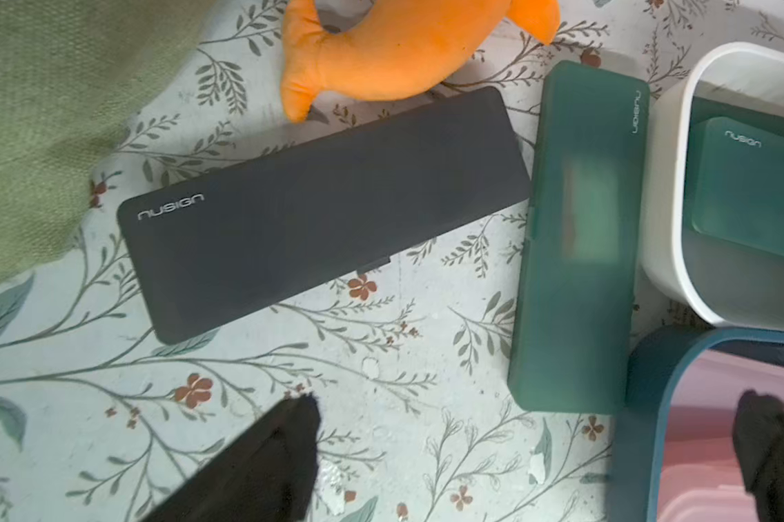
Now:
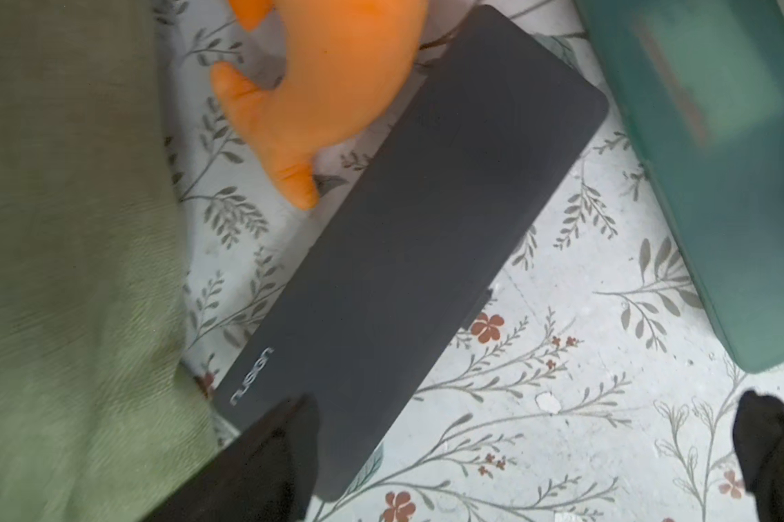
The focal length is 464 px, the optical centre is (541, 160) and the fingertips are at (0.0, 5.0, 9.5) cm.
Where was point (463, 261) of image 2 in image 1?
[384, 231]
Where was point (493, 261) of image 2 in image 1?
[406, 241]
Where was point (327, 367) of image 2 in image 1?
[229, 242]
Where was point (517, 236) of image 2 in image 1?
[425, 237]
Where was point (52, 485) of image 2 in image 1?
out of view
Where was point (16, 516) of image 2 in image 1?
out of view
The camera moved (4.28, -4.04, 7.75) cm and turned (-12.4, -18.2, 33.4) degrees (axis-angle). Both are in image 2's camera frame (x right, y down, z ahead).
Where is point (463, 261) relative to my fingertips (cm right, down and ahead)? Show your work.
In image 1: (384, 231)
Lens distortion: small
Without the rotation = (384, 231) rotated by (12.4, 18.2, -33.4) degrees = (564, 163)
Parallax in x = 564 − 463 = 101 px
Pixels from centre = 564 − 541 = 23 px
Depth = (focal length × move right − pixels from centre × move ahead) / parallax = (464 × 4.28 − 23 × 7.75) / 101 = (1985.92 − 178.25) / 101 = 1807.67 / 101 = 17.9 cm
Right of the camera ≈ -3.0 cm
Down from the camera ≈ 3.7 cm
From the fingertips = (right, down, depth) − fingertips = (-3.0, 3.7, 17.9) − (0.0, 5.0, 9.5) = (-3.0, -1.3, 8.4) cm
Between the fingers? no
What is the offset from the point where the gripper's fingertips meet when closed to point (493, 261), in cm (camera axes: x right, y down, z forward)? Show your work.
In image 1: (406, 241)
Lens distortion: small
Without the rotation = (406, 241) rotated by (12.4, 18.2, -33.4) degrees = (586, 160)
Parallax in y = 160 − 261 = -101 px
Pixels from centre = 160 − 160 = 0 px
Depth = (focal length × move down − pixels from centre × move ahead) / parallax = (464 × (-4.04) − 0 × 7.75) / (-101) = (-1874.56 − 0) / (-101) = -1874.56 / (-101) = 18.6 cm
Right of the camera ≈ -1.9 cm
Down from the camera ≈ 3.8 cm
From the fingertips = (right, down, depth) − fingertips = (-1.9, 3.8, 18.6) − (0.0, 5.0, 9.5) = (-1.9, -1.2, 9.1) cm
Between the fingers? no
